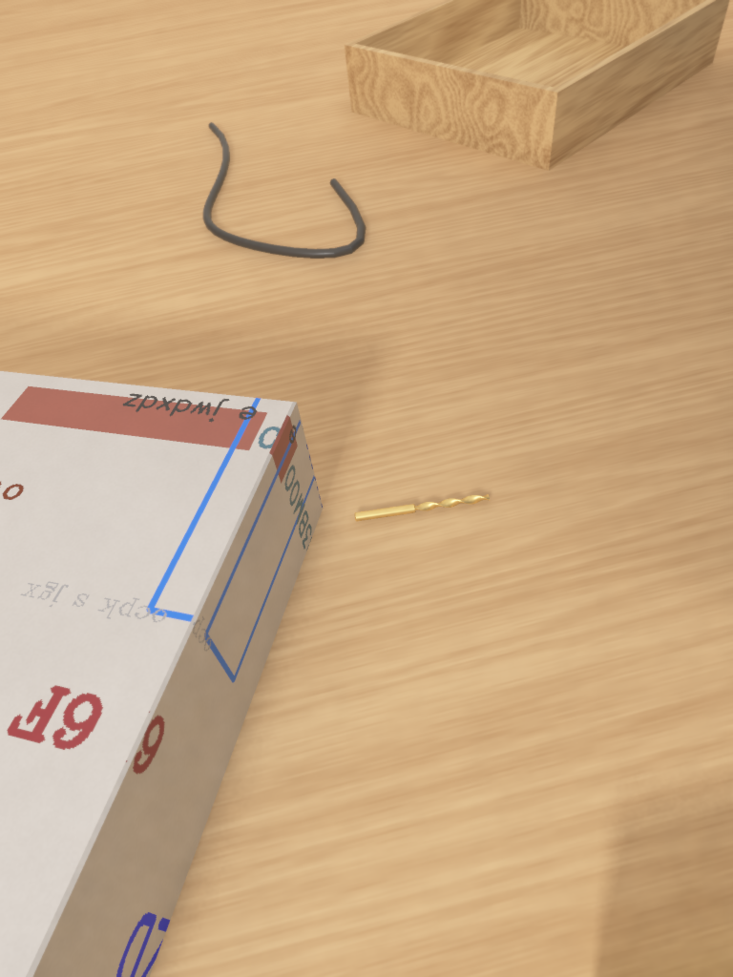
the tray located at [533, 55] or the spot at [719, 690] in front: The spot at [719, 690]
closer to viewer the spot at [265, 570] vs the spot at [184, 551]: The spot at [184, 551]
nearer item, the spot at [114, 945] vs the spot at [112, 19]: The spot at [114, 945]
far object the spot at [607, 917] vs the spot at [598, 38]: The spot at [598, 38]
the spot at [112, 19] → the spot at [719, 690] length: 857 millimeters
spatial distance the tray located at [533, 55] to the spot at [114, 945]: 593 millimeters
